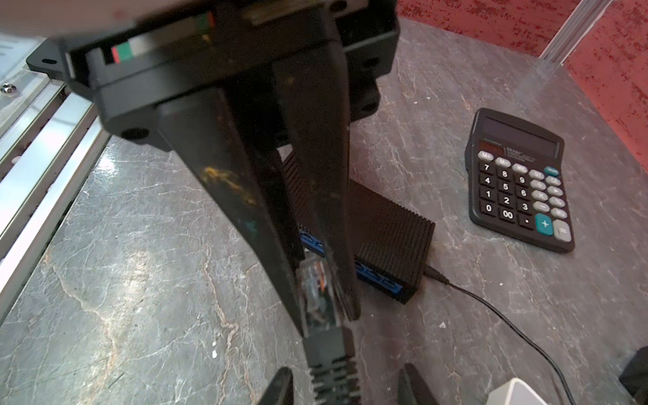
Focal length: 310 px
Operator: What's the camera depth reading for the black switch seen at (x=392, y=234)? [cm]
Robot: The black switch seen at (x=392, y=234) sits about 24.6 cm away.
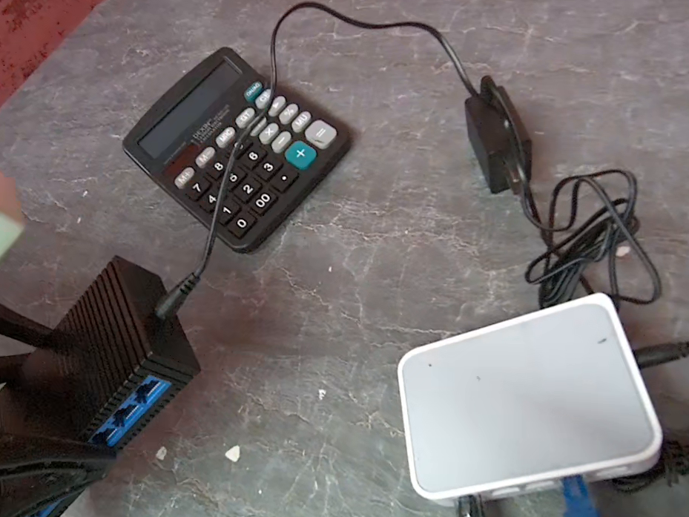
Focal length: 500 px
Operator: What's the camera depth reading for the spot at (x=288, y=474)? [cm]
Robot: The spot at (x=288, y=474) sits about 26.3 cm away.
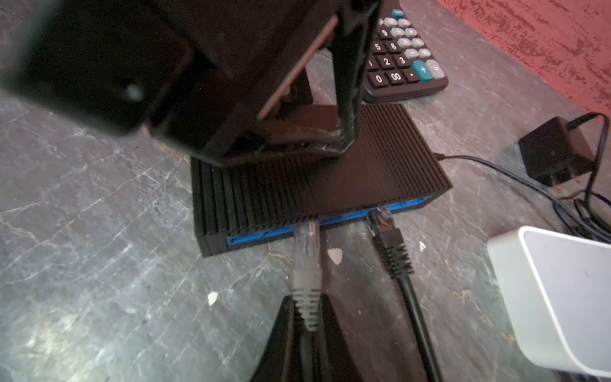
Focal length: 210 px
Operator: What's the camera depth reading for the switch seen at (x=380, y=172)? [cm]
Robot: The switch seen at (x=380, y=172) sits about 11.8 cm away.
